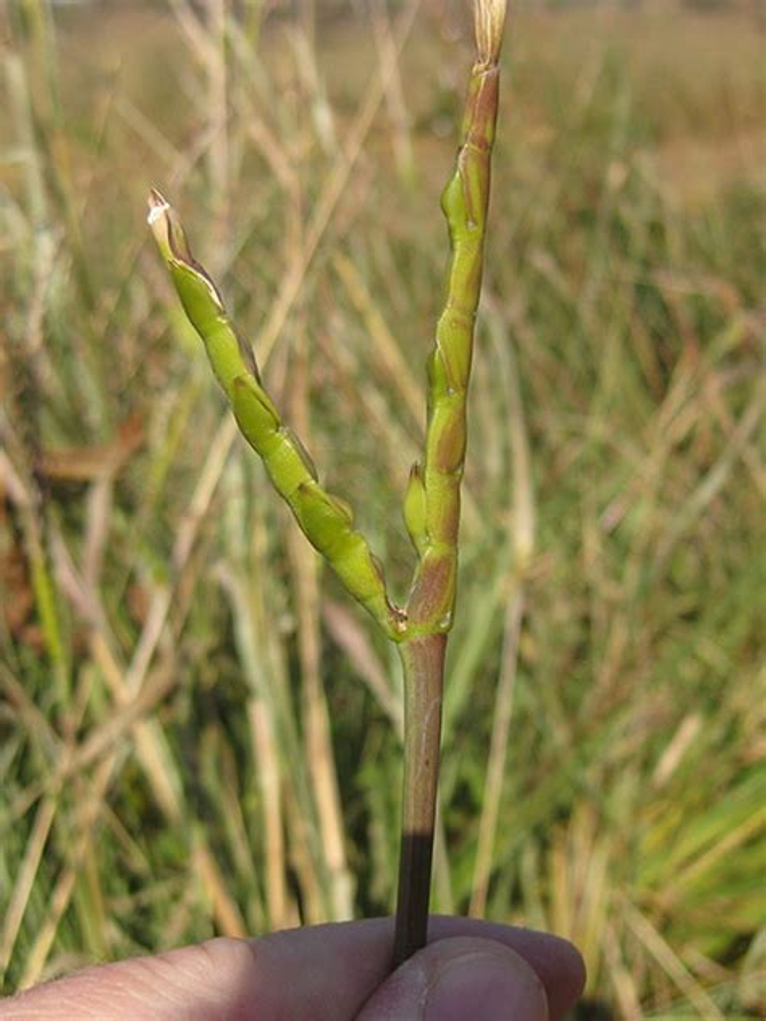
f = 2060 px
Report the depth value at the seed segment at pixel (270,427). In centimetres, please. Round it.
Along the camera's viewing axis, the seed segment at pixel (270,427) is 21 centimetres out.
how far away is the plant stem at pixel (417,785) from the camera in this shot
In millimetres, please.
The camera is separated from the plant stem at pixel (417,785) by 230 millimetres.
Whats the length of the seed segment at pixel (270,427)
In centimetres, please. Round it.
The longest visible dimension of the seed segment at pixel (270,427) is 5 centimetres.
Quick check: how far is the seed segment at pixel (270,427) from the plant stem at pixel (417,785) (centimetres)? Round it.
The segment joining the seed segment at pixel (270,427) and the plant stem at pixel (417,785) has a length of 5 centimetres.
